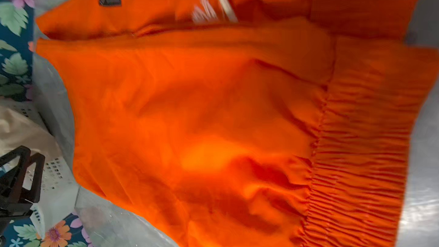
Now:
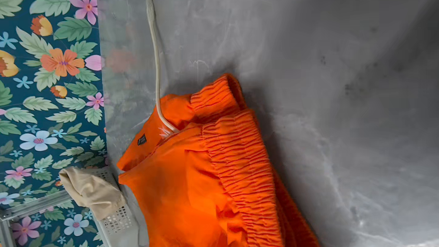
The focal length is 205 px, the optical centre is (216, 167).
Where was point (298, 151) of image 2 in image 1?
[428, 106]
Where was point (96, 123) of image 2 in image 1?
[16, 31]
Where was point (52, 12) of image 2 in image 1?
out of view
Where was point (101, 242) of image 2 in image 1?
hidden
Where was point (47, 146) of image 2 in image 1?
out of view
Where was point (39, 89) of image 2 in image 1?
out of view
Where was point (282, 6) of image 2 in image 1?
out of view
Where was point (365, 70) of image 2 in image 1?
out of view
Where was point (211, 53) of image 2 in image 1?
out of view
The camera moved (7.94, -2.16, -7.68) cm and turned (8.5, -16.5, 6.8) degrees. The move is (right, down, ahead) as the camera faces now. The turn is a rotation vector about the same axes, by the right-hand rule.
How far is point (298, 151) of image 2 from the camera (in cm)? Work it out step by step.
Match in image 1: (428, 106)
Lens distortion: small
Without the rotation = (428, 106) rotated by (-8.5, 16.5, -6.8) degrees = (574, 79)
Shift in x = 574 - 298 = 276 px
Pixels from centre = 574 - 216 = 358 px
Depth = (focal length * move right - pixels from centre * move ahead) / shift = (205 * 7.94 - 358 * (-7.68)) / 276 = (1627.7 - (-2749.44)) / 276 = 4377.14 / 276 = 15.9 cm
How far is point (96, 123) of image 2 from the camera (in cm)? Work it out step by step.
Match in image 1: (16, 31)
Lens distortion: small, but non-square pixels can throw off triangulation
Depth: about 67.4 cm
